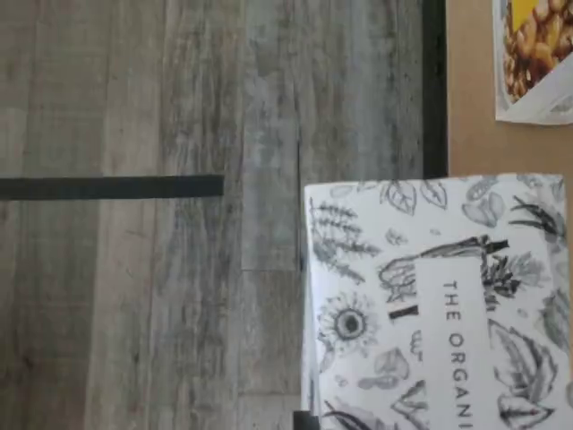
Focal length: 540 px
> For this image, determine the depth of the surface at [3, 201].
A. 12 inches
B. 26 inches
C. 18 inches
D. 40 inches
C.
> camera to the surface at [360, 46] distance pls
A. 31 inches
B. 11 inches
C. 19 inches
C.
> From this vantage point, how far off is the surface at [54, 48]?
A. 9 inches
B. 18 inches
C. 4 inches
B.
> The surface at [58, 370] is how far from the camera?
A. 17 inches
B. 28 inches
A.
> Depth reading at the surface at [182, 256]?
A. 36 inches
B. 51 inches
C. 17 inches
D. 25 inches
C.
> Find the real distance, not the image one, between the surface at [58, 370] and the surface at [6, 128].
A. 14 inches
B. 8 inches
B.
